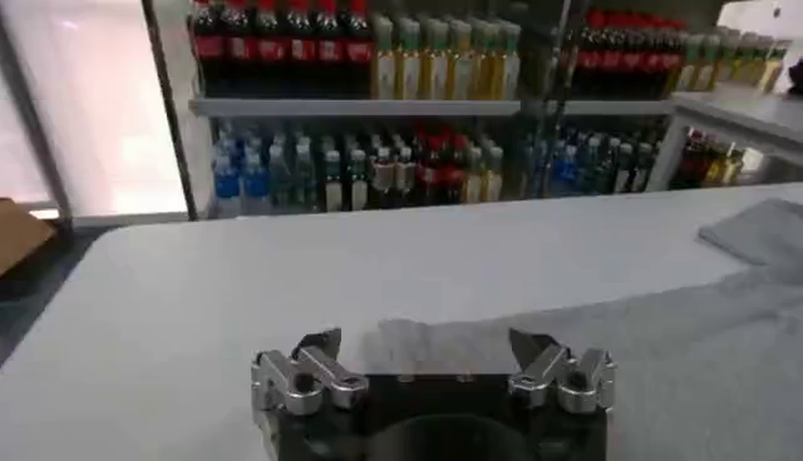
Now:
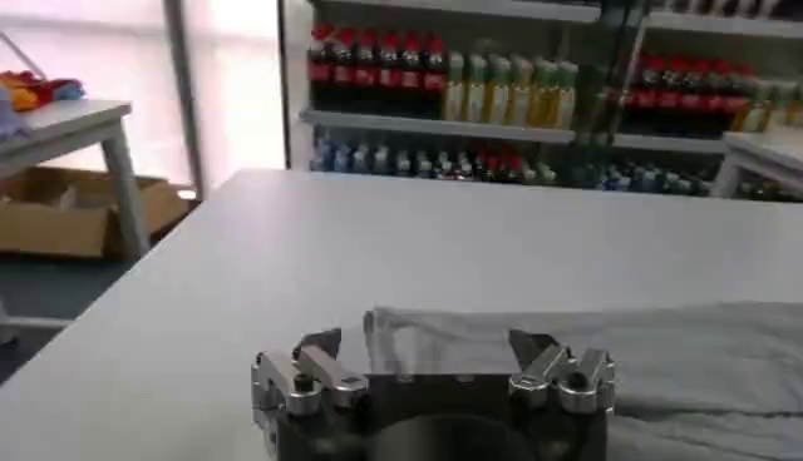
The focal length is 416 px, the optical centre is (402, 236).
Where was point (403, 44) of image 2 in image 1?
[314, 5]
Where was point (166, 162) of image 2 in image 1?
[5, 173]
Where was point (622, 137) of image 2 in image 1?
[572, 104]
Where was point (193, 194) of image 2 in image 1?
[56, 213]
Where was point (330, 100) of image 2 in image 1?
[228, 83]
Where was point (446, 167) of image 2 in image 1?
[382, 154]
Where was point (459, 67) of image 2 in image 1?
[388, 32]
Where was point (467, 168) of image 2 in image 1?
[406, 153]
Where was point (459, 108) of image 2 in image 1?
[393, 82]
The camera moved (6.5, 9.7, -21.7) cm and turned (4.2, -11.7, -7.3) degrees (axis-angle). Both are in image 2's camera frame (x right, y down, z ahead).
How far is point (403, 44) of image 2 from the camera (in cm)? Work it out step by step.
In image 1: (314, 5)
Lens distortion: small
Without the rotation = (314, 5) rotated by (-4.2, 11.7, 7.3) degrees = (428, 43)
Disparity in x = 428 - 403 = 25 px
Pixels from centre = 428 - 402 = 26 px
Depth = (focal length * move right - pixels from centre * move ahead) / disparity = (416 * 6.5 - 26 * (-21.7)) / 25 = (2704 - (-564.2)) / 25 = 3268.2 / 25 = 130.7 cm
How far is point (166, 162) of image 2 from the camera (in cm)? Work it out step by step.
In image 1: (5, 173)
Lens distortion: small
Without the rotation = (5, 173) rotated by (-4.2, 11.7, 7.3) degrees = (153, 174)
Disparity in x = 153 - 166 = -13 px
Pixels from centre = 153 - 402 = -249 px
Depth = (focal length * move right - pixels from centre * move ahead) / disparity = (416 * 6.5 - (-249) * (-21.7)) / (-13) = (2704 - 5403.3) / (-13) = -2699.3 / (-13) = 207.6 cm
